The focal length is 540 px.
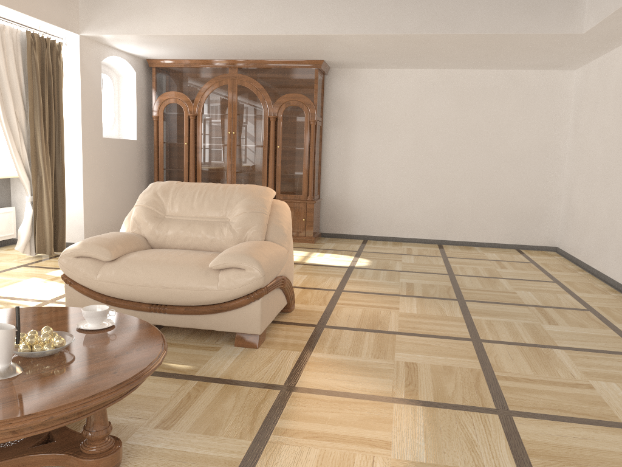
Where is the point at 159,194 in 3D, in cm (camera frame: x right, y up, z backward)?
(-107, 28, -379)

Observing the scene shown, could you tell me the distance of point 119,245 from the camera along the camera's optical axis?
11.0 ft

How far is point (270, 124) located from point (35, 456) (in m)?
5.56

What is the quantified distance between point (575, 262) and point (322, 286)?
3.34 m

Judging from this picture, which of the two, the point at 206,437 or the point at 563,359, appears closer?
the point at 206,437

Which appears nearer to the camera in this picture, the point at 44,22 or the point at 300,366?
the point at 300,366

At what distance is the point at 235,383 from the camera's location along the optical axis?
8.64ft

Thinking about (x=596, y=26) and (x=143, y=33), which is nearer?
(x=596, y=26)

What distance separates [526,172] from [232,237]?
4839mm

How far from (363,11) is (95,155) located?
335cm

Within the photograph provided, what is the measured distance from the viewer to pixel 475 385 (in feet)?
8.93

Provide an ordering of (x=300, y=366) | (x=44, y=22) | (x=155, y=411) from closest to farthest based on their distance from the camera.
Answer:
(x=155, y=411) < (x=300, y=366) < (x=44, y=22)

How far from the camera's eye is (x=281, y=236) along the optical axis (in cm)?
369

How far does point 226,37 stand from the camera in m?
5.57

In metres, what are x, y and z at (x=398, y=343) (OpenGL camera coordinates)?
(0.54, -0.67, -3.31)

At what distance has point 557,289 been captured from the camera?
4911mm

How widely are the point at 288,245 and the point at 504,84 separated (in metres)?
4.59

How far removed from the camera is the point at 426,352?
3155 mm

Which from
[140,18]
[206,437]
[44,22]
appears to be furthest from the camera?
[140,18]

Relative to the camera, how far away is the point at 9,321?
7.32 ft

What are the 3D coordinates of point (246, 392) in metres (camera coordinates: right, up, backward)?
(-0.31, -0.75, -2.54)

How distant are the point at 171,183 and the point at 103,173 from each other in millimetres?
2845

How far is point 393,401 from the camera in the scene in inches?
98.6
